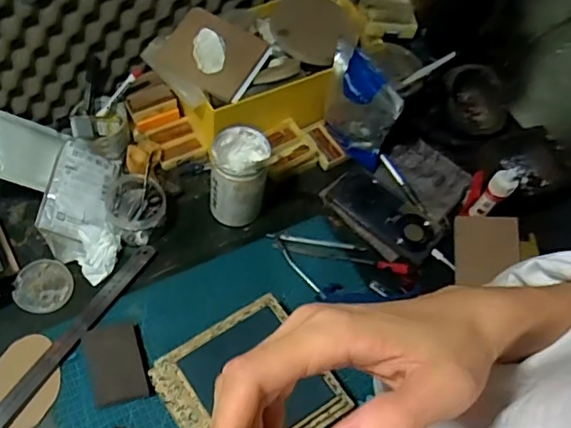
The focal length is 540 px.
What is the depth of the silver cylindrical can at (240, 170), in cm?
73.6
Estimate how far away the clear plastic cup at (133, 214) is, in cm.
76.5
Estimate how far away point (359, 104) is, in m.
0.77
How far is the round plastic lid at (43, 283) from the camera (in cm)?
74.1
